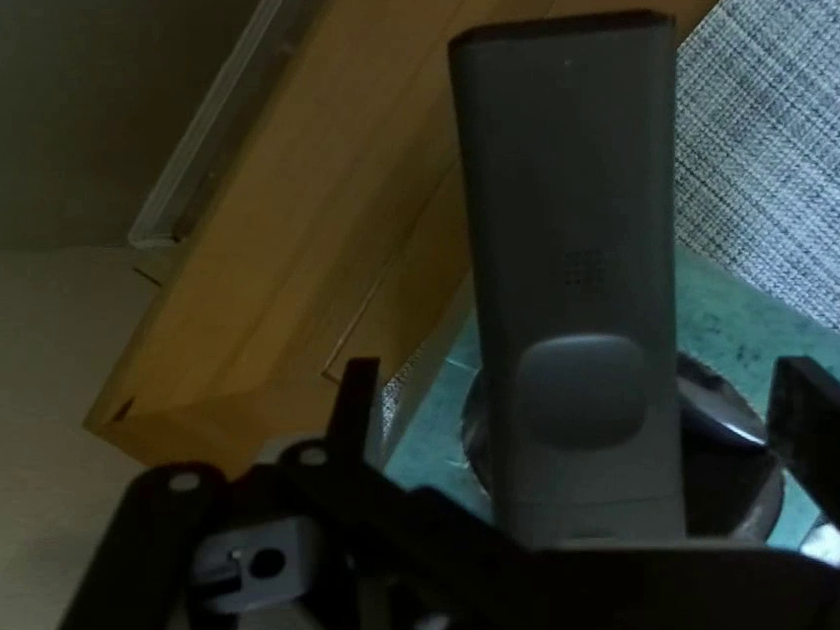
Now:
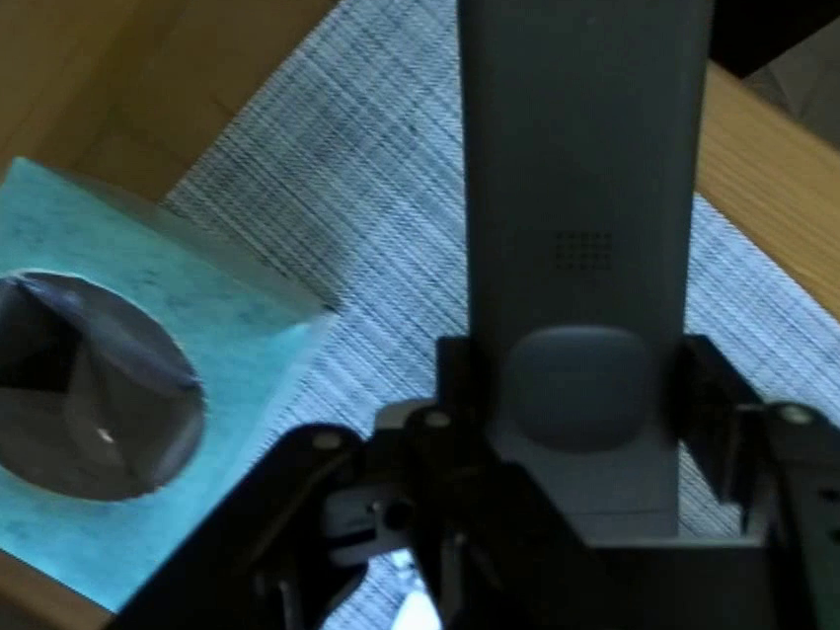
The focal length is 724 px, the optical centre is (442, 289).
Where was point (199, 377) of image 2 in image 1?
hidden
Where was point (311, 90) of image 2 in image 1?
[729, 56]
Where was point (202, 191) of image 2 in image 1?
hidden
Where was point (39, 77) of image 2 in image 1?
[412, 53]
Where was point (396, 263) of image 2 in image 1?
[824, 262]
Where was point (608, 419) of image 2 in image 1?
moved
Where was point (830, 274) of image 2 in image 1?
out of view
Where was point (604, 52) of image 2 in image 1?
moved
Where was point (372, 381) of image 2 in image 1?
hidden
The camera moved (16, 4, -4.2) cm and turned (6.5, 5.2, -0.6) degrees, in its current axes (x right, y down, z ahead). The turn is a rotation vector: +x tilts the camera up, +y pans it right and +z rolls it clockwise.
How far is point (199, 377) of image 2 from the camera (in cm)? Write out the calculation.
Match in image 1: hidden, so can't triangulate
Estimated depth ≈ 23.7 cm
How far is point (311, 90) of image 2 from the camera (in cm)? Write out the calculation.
Match in image 1: (729, 56)
Lens distortion: small
Without the rotation = (729, 56) rotated by (-6.5, -5.2, 0.6) degrees = (650, 152)
Parallax in x = 650 - 311 = 339 px
Pixels from centre = 650 - 442 = 208 px
Depth = (focal length × move right - pixels from centre × move ahead) / parallax = (724 × 16 - 208 × (-4.2)) / 339 = (11584 - (-873.6)) / 339 = 12457.6 / 339 = 36.7 cm
